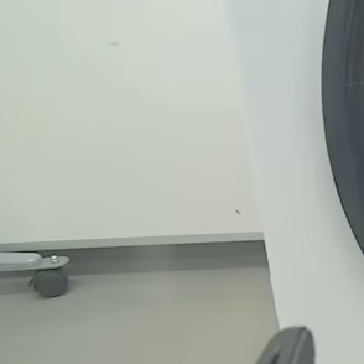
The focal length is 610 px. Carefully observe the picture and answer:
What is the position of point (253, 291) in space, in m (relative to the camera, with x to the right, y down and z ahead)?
(0.118, 0.197, 1.120)

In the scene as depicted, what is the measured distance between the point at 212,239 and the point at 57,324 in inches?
11.82

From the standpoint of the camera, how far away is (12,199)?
49.77 inches

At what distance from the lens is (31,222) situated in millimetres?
1277

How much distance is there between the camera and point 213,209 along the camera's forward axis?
3.906ft

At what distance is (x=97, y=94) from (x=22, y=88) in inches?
4.56

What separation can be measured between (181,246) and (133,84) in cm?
33.2

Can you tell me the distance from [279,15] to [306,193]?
11.6 centimetres

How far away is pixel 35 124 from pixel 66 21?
0.613 feet

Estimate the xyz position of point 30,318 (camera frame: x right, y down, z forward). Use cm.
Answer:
(-25.2, 24.1, 118.0)

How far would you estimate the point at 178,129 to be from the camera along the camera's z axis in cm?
114.2

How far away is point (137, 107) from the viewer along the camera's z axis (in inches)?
44.95

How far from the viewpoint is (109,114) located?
1.156 metres

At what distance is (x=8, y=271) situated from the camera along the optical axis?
1307mm

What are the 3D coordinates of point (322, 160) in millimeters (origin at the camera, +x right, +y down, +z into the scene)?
(90, -16, 413)

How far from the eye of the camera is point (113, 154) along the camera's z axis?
3.891ft

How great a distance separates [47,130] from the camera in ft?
3.921
